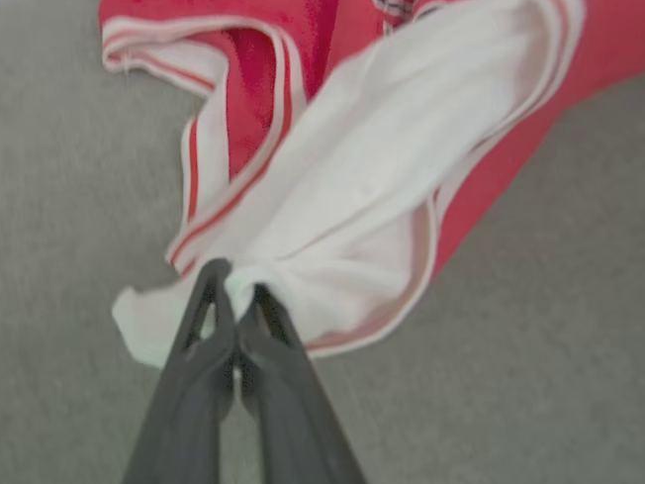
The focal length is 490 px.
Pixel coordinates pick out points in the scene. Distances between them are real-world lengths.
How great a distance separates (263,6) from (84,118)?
0.111 m

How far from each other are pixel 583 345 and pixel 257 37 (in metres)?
0.199

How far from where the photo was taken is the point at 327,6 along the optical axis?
9.87 inches

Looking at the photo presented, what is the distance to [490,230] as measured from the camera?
219mm

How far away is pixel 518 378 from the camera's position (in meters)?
0.204

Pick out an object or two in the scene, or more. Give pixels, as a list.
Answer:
- white side panel (398, 172)

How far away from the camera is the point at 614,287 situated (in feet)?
0.709

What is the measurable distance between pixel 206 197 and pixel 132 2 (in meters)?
0.130

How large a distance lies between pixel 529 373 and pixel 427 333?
0.130 ft

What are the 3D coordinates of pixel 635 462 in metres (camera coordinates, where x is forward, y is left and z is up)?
(0.202, -0.114, -0.080)

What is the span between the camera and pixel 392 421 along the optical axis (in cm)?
19.7

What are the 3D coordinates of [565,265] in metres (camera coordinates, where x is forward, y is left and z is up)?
(0.217, -0.098, -0.009)

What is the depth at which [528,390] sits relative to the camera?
0.204 meters

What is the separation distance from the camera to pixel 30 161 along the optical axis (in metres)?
0.221

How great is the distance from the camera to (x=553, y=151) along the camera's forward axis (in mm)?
232
